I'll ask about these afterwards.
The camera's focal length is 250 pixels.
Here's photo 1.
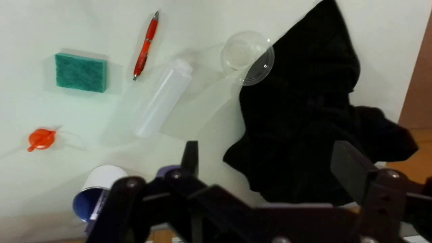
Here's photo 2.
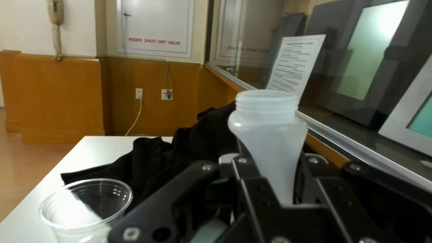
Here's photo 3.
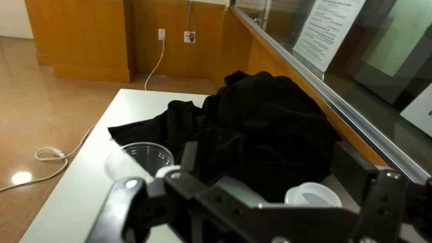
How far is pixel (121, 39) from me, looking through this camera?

99.8 inches

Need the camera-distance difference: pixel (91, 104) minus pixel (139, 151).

73.4 inches

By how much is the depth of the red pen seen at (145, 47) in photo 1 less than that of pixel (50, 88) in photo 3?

76.6 inches

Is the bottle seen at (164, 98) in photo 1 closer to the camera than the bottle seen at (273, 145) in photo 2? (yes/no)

no

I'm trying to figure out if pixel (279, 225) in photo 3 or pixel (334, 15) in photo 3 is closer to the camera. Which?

pixel (279, 225) in photo 3

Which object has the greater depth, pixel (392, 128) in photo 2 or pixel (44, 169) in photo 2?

pixel (44, 169) in photo 2

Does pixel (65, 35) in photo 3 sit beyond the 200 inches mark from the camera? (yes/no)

no

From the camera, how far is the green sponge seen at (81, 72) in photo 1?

17.7 inches

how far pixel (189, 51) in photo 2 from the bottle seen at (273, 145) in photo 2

116.6 inches

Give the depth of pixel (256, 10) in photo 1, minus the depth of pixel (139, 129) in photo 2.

-105.2 inches

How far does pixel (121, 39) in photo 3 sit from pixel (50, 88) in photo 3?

32.8 inches

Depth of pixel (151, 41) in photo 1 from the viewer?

18.4 inches

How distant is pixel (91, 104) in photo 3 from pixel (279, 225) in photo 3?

98.1 inches

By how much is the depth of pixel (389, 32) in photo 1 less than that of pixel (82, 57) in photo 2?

75.7 inches

